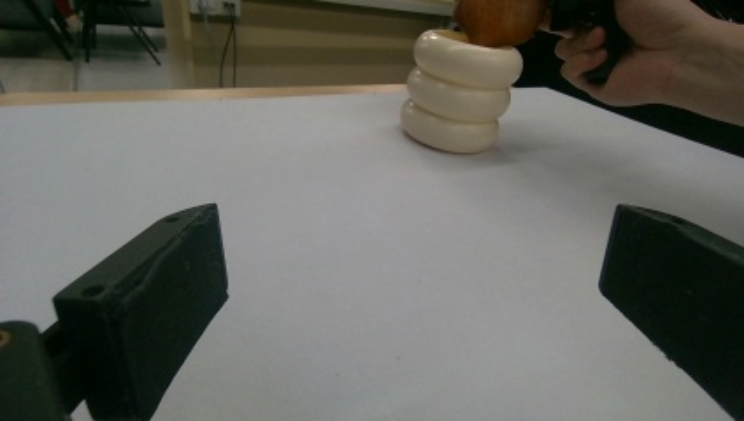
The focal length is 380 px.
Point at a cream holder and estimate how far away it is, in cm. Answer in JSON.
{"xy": [465, 74], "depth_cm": 33.2}
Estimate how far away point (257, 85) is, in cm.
154.5
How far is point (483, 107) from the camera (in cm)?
34.9
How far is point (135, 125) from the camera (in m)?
0.326
